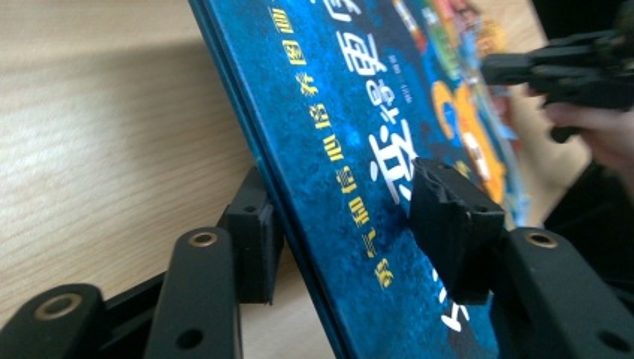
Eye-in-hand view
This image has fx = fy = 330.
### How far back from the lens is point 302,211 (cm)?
Seen from the camera, point 302,211 lies at a depth of 8.3 centimetres.

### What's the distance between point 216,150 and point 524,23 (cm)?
A straight line from point 216,150 to point 524,23 would be 50.6 centimetres long.

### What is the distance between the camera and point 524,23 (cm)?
The camera is separated from point 524,23 by 46.7 centimetres.

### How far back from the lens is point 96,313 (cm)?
Measured from the camera, point 96,313 is 5.4 centimetres away.

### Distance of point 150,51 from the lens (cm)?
Point 150,51 sits 16.8 centimetres from the camera.

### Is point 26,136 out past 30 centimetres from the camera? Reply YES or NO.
NO.

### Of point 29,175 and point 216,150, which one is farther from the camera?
Seen from the camera, of point 216,150 and point 29,175 the further one is point 216,150.

